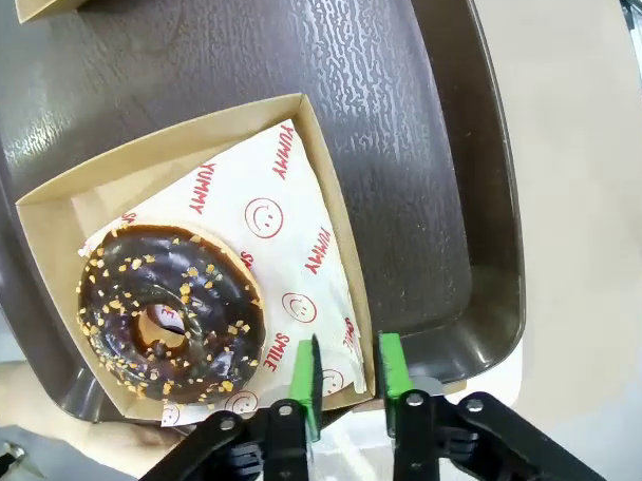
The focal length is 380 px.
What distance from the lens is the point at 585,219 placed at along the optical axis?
0.384m

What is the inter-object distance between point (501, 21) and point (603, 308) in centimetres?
39.0

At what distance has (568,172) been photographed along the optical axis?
1.208 feet

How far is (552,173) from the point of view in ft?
1.212

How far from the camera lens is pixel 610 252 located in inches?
15.59

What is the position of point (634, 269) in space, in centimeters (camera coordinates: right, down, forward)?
(43.4, 3.7, 40.3)

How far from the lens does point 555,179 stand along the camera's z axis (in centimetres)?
37.1

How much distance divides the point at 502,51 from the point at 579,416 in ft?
1.834

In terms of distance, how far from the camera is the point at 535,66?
0.335m

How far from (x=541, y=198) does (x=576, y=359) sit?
255 millimetres

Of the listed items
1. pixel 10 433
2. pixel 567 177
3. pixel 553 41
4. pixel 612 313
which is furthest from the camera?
pixel 10 433

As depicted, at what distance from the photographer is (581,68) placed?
1.083 ft

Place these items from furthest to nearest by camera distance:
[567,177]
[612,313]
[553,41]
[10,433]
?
[10,433] → [612,313] → [567,177] → [553,41]

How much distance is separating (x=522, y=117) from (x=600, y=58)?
0.470ft

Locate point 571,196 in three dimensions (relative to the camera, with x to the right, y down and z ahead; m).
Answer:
(0.291, -0.053, 0.377)

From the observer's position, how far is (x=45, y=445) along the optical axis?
1808 mm

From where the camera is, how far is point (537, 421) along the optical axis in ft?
1.575

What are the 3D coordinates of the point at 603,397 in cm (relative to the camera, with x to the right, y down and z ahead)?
(46.9, 25.4, 47.0)

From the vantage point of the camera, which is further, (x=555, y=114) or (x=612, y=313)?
(x=612, y=313)

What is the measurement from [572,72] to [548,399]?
0.449 m

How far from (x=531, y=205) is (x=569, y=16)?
229 mm

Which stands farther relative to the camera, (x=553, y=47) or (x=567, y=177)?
(x=567, y=177)

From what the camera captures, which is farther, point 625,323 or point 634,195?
point 625,323
